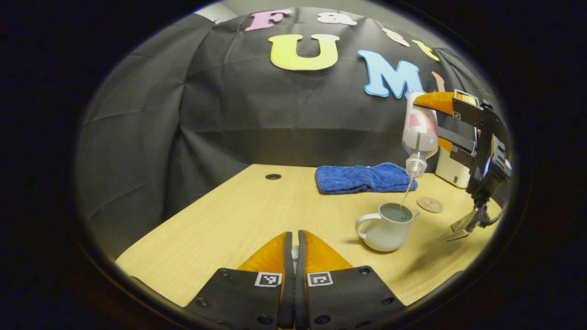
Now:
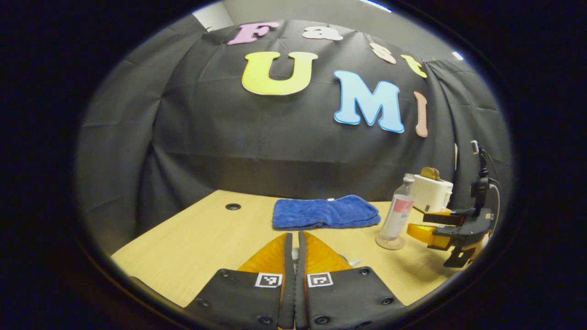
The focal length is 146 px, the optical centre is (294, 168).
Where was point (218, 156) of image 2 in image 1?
[254, 129]
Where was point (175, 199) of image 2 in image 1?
[206, 179]
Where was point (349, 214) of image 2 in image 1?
[389, 178]
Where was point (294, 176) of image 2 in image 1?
[331, 145]
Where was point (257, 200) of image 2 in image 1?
[296, 169]
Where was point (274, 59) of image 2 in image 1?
[298, 40]
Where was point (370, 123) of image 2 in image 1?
[398, 95]
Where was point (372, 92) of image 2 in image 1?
[395, 69]
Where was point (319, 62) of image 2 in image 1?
[342, 43]
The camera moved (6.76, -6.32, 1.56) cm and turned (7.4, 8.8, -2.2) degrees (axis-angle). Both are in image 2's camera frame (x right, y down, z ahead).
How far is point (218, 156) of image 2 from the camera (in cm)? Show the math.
In image 1: (254, 129)
Lens distortion: too large to triangulate
Depth by eye: about 57.3 cm
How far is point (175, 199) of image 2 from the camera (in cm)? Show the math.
In image 1: (206, 179)
Lens distortion: too large to triangulate
Depth by eye: about 57.9 cm
